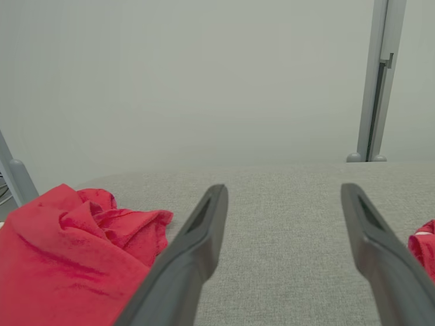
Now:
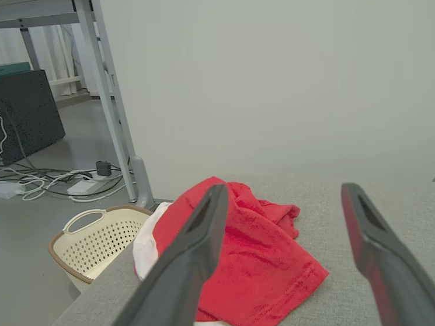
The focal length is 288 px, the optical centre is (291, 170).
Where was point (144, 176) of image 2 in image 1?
[29, 182]
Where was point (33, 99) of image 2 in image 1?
out of view
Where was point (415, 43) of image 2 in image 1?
[316, 17]
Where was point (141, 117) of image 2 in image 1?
[12, 112]
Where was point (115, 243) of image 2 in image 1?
out of view
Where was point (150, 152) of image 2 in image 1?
[31, 153]
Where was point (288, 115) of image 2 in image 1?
[190, 101]
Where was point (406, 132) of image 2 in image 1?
[317, 113]
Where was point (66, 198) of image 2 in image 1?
out of view
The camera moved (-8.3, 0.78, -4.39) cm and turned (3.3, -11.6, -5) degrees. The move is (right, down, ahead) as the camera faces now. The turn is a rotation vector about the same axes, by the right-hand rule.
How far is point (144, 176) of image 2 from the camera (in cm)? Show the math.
In image 1: (29, 182)
Lens distortion: too large to triangulate
Depth by eye ≈ 101.6 cm
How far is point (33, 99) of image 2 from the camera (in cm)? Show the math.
In image 1: out of view, so can't triangulate
Depth by eye ≈ 172.2 cm
